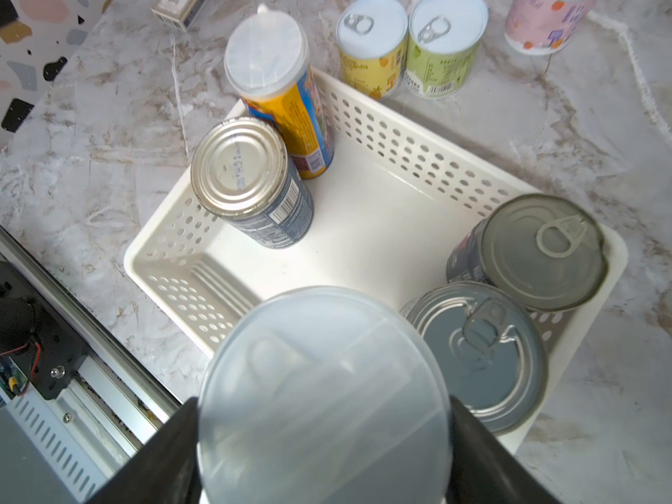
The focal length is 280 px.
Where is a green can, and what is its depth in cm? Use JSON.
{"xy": [448, 23], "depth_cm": 28.5}
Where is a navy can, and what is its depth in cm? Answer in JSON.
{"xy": [532, 250], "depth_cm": 18.5}
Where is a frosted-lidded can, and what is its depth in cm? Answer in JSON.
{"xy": [266, 61], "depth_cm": 20.7}
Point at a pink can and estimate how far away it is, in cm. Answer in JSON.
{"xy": [541, 22], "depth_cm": 29.4}
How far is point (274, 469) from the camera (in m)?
0.074
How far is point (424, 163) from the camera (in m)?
0.271
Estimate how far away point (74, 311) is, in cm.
36.1
